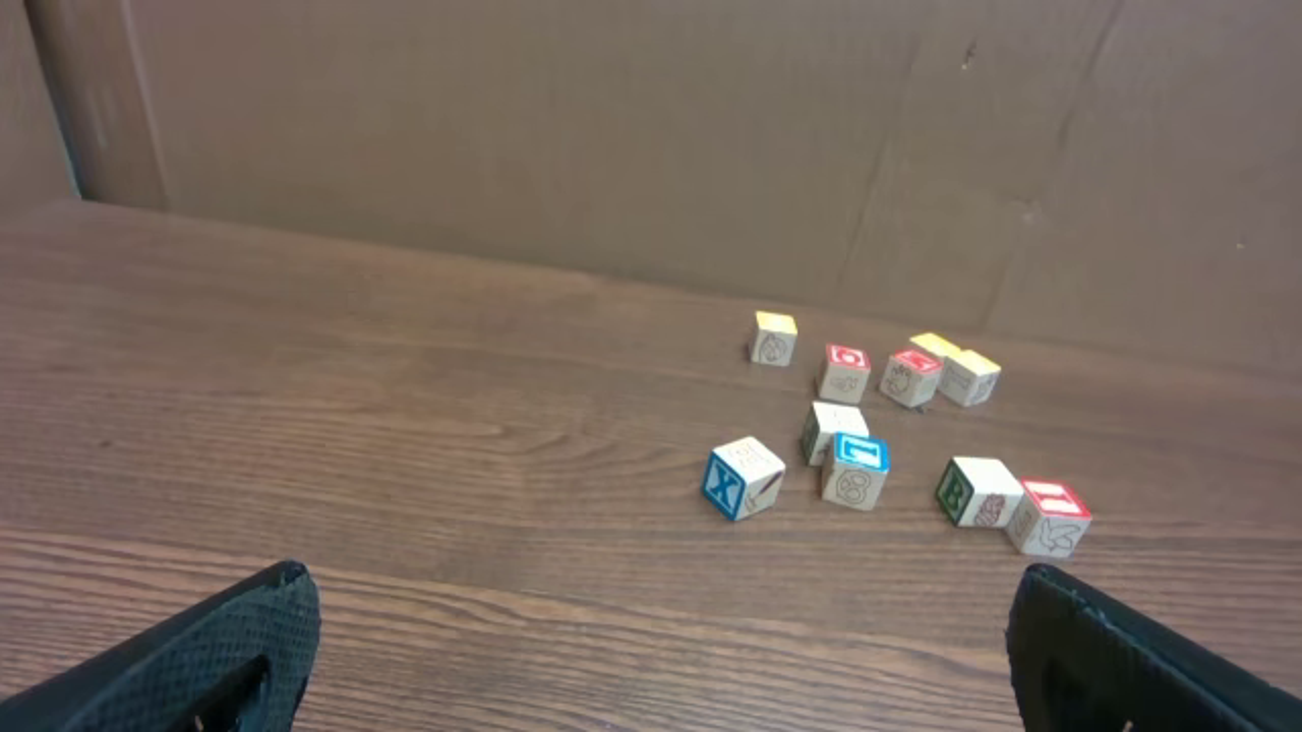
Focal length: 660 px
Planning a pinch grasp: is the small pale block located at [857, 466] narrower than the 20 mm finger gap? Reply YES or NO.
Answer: NO
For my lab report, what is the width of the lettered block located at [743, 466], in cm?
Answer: 4.4 cm
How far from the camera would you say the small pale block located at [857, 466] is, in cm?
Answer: 36.8 cm
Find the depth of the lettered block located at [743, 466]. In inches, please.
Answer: 13.9 in
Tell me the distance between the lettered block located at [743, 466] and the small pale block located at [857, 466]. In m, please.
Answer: 0.068 m
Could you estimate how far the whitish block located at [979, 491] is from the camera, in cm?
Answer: 36.6 cm
